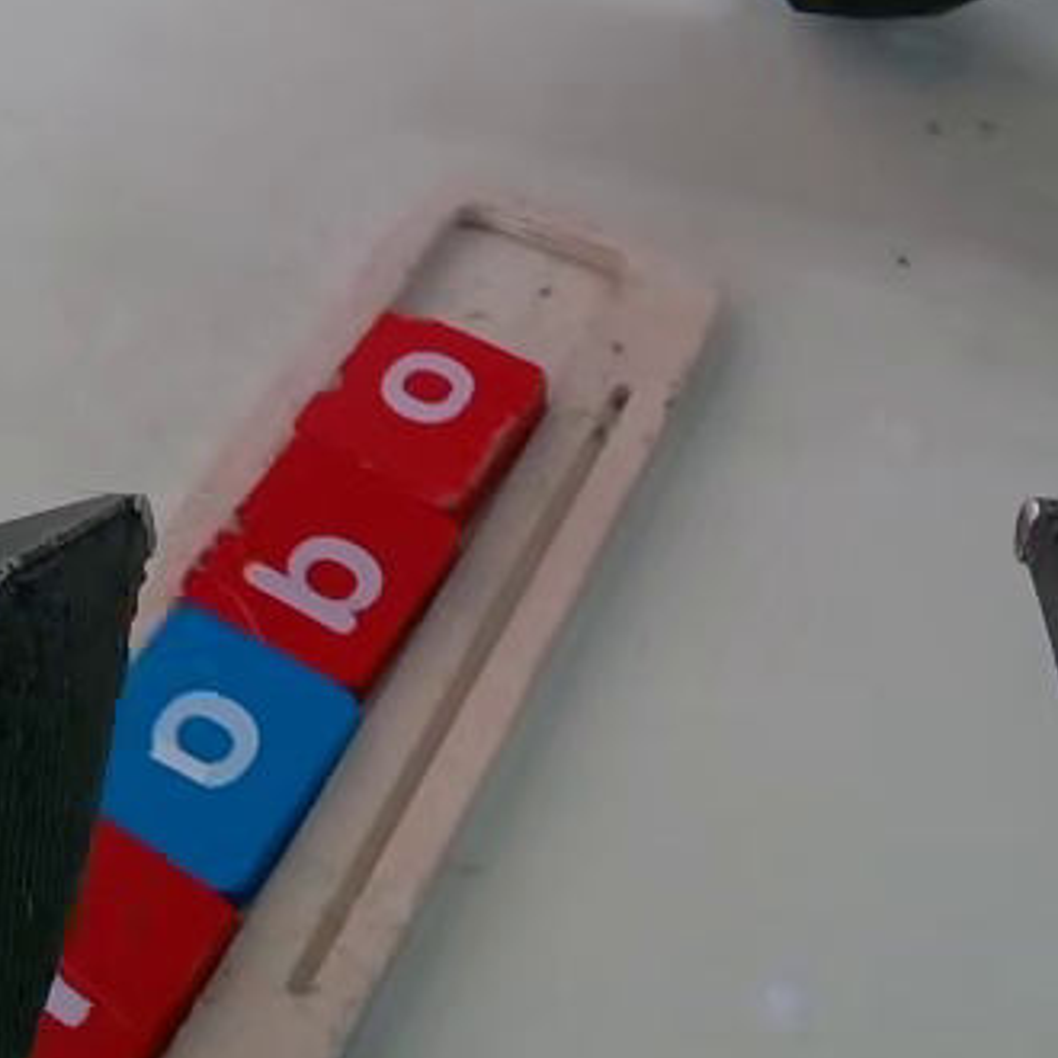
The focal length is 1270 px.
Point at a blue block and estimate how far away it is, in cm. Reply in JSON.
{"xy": [229, 738], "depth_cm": 17.4}
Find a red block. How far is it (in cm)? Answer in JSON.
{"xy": [434, 408], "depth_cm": 20.5}
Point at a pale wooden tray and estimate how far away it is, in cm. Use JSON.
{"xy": [591, 306], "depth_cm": 22.7}
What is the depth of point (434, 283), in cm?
23.1
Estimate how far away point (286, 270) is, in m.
0.23
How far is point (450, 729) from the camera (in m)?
0.18
